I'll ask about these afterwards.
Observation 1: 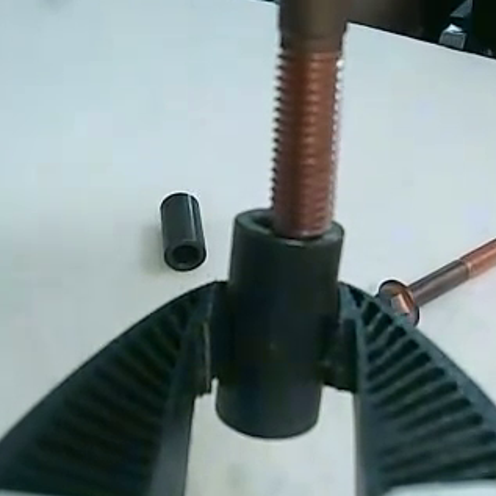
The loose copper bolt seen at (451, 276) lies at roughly 292 millimetres from the camera.
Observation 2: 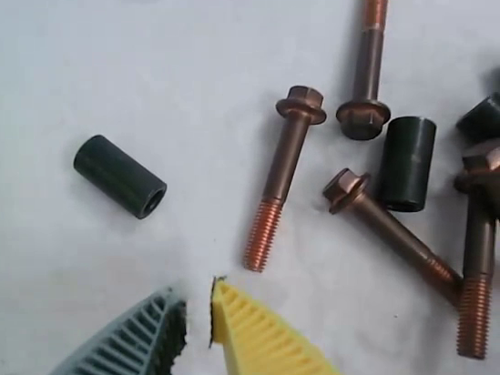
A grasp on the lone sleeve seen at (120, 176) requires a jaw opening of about 18 millimetres.
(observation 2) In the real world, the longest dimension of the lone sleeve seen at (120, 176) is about 39 millimetres.
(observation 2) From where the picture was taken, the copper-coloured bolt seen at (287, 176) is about 170 millimetres away.
